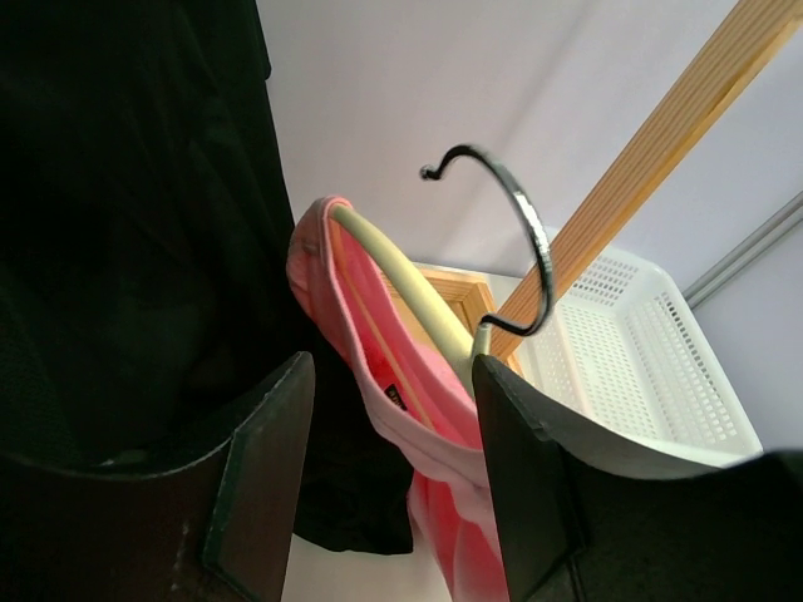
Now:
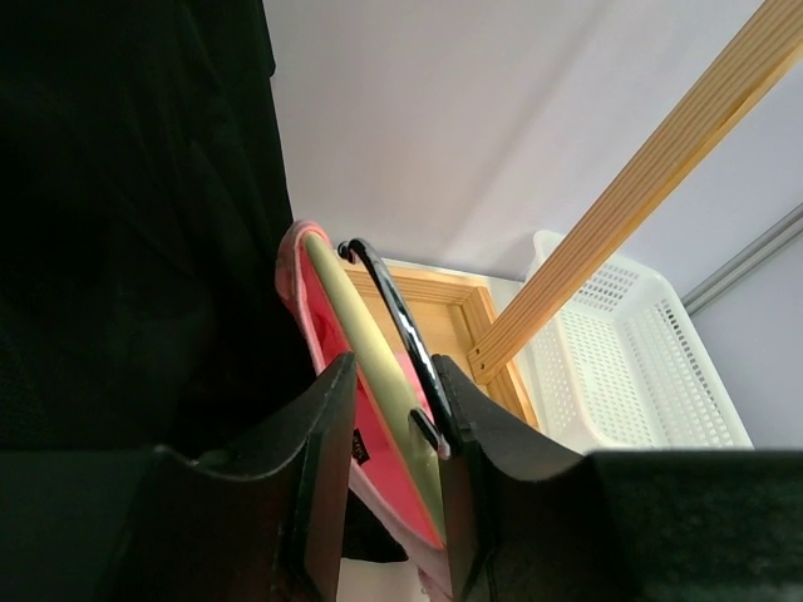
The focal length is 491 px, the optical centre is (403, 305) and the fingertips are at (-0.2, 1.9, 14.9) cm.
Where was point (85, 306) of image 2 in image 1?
[88, 295]
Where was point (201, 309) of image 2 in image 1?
[201, 301]
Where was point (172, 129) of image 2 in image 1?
[169, 129]
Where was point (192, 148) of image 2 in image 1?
[191, 148]
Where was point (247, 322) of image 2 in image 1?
[249, 317]
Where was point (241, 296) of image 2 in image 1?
[243, 291]
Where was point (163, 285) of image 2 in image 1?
[164, 277]
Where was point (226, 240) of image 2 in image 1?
[227, 236]
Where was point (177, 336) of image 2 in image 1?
[178, 326]
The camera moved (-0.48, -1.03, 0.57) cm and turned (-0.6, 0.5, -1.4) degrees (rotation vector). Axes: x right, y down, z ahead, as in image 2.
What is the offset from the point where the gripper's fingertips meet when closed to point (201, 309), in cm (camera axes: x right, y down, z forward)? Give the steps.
Same point in image 1: (201, 301)
Lens distortion: small
With the camera's turn undone = (201, 301) rotated by (0.6, -0.5, 1.4) degrees = (196, 291)
Shift in y = 291 - 309 = -18 px
Pixels from centre = 291 - 305 = -14 px
Depth = (focal length * move down - pixels from centre * move ahead) / shift = (491 * (-1.03) - (-14) * 0.57) / (-18) = (-505.73 - (-7.98)) / (-18) = -497.75 / (-18) = 27.7 cm
Right of the camera = (x - centre x) * depth / focal length = (201 - 403) * 27.7 / 491 = -11.4 cm
Down from the camera = (y - centre y) * depth / focal length = (309 - 305) * 27.7 / 491 = 0.2 cm
From the fingertips = (right, down, depth) - fingertips = (-11.4, 0.2, 27.7) - (-0.2, 1.9, 14.9) = (-11.2, -1.7, 12.8) cm
Between the fingers? no
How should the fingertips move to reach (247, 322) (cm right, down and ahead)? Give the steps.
Same point in image 1: (249, 317)
Lens distortion: small
With the camera's turn undone = (249, 317) rotated by (0.6, -0.5, 1.4) degrees = (244, 308)
Shift in y = 308 - 322 = -14 px
Pixels from centre = 308 - 305 = 3 px
Depth = (focal length * move down - pixels from centre * move ahead) / shift = (491 * (-1.03) - 3 * 0.57) / (-14) = (-505.73 - 1.71) / (-14) = -507.44 / (-14) = 36.2 cm
Right of the camera = (x - centre x) * depth / focal length = (247 - 403) * 36.2 / 491 = -11.5 cm
Down from the camera = (y - centre y) * depth / focal length = (322 - 305) * 36.2 / 491 = 1.3 cm
From the fingertips = (right, down, depth) - fingertips = (-11.5, 1.3, 36.2) - (-0.2, 1.9, 14.9) = (-11.3, -0.6, 21.3) cm
Between the fingers? no
